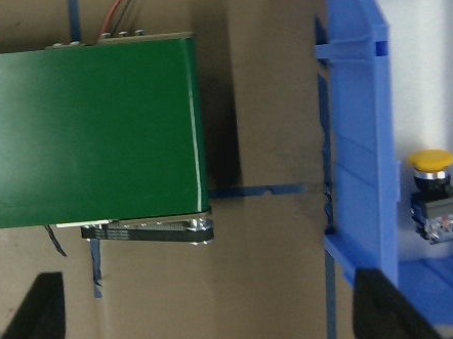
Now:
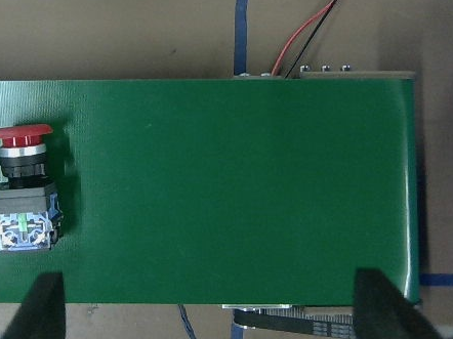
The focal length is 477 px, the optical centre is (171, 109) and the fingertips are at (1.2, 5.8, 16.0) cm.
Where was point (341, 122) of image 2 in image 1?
[135, 78]
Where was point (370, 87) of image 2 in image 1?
[157, 48]
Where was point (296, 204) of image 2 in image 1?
[104, 145]
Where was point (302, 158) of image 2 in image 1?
[105, 109]
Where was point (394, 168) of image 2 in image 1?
[181, 111]
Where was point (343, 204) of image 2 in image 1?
[143, 142]
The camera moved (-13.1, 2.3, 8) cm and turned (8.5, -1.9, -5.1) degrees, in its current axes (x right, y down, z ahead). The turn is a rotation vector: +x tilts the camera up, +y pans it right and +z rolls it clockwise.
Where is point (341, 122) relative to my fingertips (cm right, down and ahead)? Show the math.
Match in image 1: (135, 78)
Lens distortion: small
Corrected for the turn = (135, 78) rotated by (-8.5, 1.9, 5.1) degrees = (151, 146)
Shift in x = 151 - 341 = -190 px
Pixels from centre = 151 - 171 = -20 px
Depth = (focal length × move right - pixels from centre × move ahead) / shift = (477 × (-13.1) - (-20) × 8) / (-190) = (-6248.7 - (-160)) / (-190) = -6088.7 / (-190) = 32.0 cm
Right of the camera = (x - centre x) × depth / focal length = (341 - 171) × 32.0 / 477 = 11.4 cm
Down from the camera = (y - centre y) × depth / focal length = (122 - 109) × 32.0 / 477 = 0.9 cm
From the fingertips = (right, down, depth) - fingertips = (11.4, 0.9, 32.0) - (1.2, 5.8, 16.0) = (10.2, -4.9, 16.0) cm
Between the fingers? no
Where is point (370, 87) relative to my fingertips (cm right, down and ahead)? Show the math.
Match in image 1: (157, 48)
Lens distortion: small
Corrected for the turn = (157, 48) rotated by (-8.5, 1.9, 5.1) degrees = (175, 119)
Shift in x = 175 - 370 = -195 px
Pixels from centre = 175 - 171 = 4 px
Depth = (focal length × move right - pixels from centre × move ahead) / shift = (477 × (-13.1) - 4 × 8) / (-195) = (-6248.7 - 32) / (-195) = -6280.7 / (-195) = 32.2 cm
Right of the camera = (x - centre x) × depth / focal length = (370 - 171) × 32.2 / 477 = 13.4 cm
Down from the camera = (y - centre y) × depth / focal length = (87 - 109) × 32.2 / 477 = -1.5 cm
From the fingertips = (right, down, depth) - fingertips = (13.4, -1.5, 32.2) - (1.2, 5.8, 16.0) = (12.2, -7.3, 16.2) cm
Between the fingers? no
